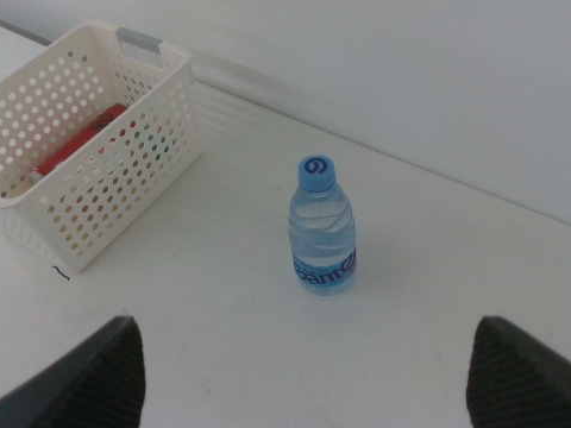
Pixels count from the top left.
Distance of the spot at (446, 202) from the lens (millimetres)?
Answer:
It's 624 mm away.
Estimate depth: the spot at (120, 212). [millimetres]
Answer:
Roughly 612 mm from the viewpoint.
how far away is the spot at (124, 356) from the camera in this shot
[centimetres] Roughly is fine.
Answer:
Around 10 cm.
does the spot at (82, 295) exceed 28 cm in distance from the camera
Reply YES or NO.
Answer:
YES
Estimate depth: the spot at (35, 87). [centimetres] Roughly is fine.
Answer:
Maybe 64 cm.
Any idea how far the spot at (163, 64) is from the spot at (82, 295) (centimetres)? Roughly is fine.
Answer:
Looks like 28 cm.
